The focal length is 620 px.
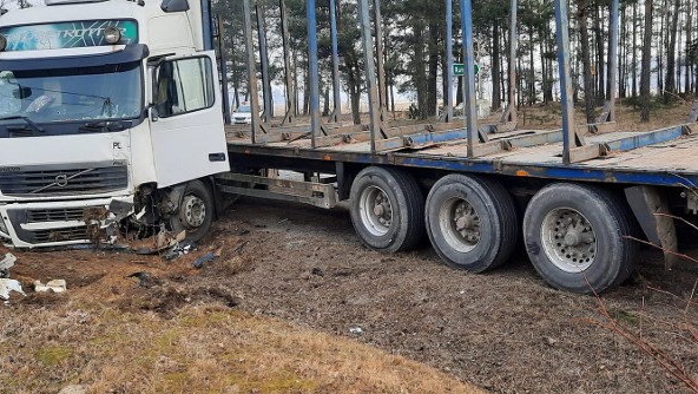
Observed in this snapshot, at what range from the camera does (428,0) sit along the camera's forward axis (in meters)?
23.8

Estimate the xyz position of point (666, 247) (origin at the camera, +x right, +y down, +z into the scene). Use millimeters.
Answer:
(2731, 432, 5211)

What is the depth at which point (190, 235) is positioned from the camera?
29.2 ft

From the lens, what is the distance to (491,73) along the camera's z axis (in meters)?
35.2

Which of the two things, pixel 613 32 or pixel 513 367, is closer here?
pixel 513 367

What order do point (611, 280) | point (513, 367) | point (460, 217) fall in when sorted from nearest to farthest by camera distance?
1. point (513, 367)
2. point (611, 280)
3. point (460, 217)

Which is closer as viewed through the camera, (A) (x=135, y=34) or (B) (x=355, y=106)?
(A) (x=135, y=34)

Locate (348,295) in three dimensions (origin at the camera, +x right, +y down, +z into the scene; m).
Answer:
(0.00, 0.97, 6.22)

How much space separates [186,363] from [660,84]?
36064 mm

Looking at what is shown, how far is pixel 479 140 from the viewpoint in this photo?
7685 mm

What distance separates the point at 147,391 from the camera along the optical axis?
12.1ft

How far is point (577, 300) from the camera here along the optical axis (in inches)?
213

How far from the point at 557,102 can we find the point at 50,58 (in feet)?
91.5

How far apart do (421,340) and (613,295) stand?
1.89 meters

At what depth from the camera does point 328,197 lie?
8517mm

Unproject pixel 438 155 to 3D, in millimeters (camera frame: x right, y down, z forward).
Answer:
(1010, -473, 6983)

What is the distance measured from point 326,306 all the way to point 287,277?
3.51 feet

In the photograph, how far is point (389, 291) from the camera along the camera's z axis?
6080 mm

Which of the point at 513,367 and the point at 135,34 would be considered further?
the point at 135,34

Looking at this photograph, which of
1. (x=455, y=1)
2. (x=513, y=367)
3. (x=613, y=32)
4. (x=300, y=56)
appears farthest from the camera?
(x=300, y=56)

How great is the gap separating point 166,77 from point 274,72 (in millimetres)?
31909

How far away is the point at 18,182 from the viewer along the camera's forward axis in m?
7.60

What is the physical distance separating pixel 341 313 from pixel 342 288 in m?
0.68
